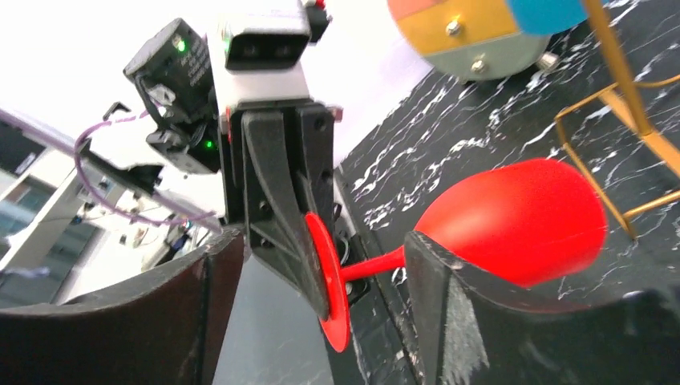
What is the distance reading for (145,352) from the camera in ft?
0.242

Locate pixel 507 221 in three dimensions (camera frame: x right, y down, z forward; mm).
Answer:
(68, 11, 142)

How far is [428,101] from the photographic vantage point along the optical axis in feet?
2.271

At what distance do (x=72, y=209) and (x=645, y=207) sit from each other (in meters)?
1.154

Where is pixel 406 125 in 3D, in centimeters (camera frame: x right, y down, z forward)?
(13.2, -14.2, 70.2)

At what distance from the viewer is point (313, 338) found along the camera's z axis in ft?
1.853

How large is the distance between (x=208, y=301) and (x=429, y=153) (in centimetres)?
54.3

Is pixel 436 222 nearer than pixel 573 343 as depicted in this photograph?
No

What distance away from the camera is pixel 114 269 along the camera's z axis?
242.5 centimetres

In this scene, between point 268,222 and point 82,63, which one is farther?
point 82,63

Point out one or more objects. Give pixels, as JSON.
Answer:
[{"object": "red wine glass", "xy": [513, 220]}]

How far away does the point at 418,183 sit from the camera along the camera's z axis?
23.04 inches

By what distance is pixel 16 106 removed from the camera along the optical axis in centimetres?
64.9

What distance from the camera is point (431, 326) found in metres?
0.109

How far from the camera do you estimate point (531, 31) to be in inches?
12.44

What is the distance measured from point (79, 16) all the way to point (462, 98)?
2.260 ft

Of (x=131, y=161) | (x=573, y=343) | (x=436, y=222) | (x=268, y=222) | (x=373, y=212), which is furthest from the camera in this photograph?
(x=373, y=212)
